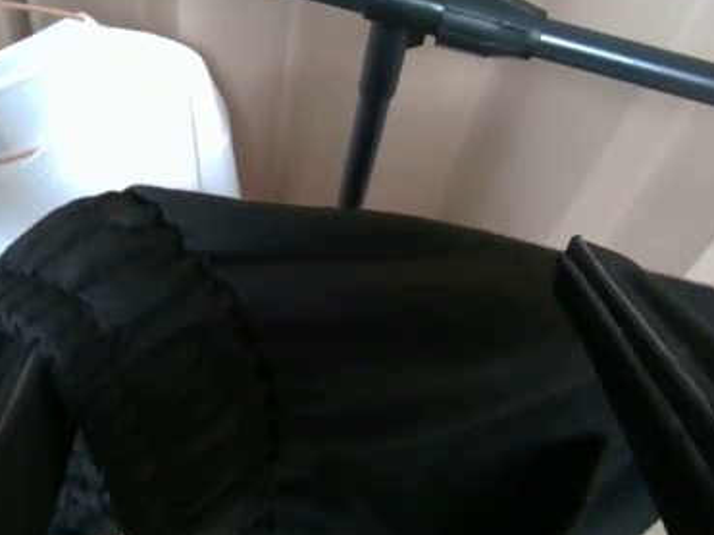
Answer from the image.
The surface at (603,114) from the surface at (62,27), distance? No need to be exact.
That's roughly 48 cm.
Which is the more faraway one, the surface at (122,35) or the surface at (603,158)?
I'd go with the surface at (603,158).
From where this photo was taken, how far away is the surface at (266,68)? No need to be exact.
Its depth is about 67 cm.
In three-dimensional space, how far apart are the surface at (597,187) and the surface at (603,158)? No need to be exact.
My estimate is 4 cm.
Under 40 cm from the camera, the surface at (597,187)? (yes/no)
no
